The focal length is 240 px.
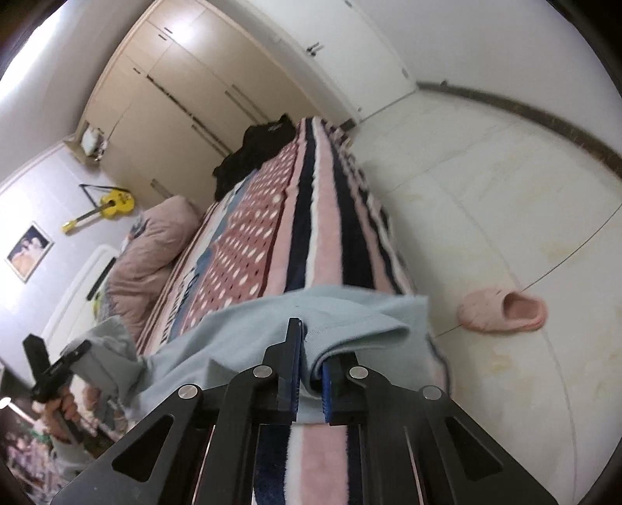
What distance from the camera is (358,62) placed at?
175.5 centimetres

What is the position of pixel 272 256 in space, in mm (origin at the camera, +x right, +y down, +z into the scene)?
(-46, -10, 327)

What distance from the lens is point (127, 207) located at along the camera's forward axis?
2.06 metres

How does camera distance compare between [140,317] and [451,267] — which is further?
[140,317]

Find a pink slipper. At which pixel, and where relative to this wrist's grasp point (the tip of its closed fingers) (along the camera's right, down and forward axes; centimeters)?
(502, 309), offset (48.6, 7.5, 31.0)

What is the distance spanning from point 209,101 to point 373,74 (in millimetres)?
1648

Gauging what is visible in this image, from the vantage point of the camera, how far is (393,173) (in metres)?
1.22

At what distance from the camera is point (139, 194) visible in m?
2.16

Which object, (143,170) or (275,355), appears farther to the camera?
(143,170)

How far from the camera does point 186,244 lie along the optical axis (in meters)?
1.15

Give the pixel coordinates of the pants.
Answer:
(249, 330)

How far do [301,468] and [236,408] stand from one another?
0.336 feet

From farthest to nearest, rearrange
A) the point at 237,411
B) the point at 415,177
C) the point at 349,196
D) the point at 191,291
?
1. the point at 415,177
2. the point at 191,291
3. the point at 349,196
4. the point at 237,411

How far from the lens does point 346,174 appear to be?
49.3 cm

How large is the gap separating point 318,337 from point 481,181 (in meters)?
1.05

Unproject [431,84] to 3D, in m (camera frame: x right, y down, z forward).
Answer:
(1.188, -1.694, 1.547)

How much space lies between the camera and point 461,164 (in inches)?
35.20

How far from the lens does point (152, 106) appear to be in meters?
1.52

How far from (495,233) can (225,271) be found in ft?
2.66
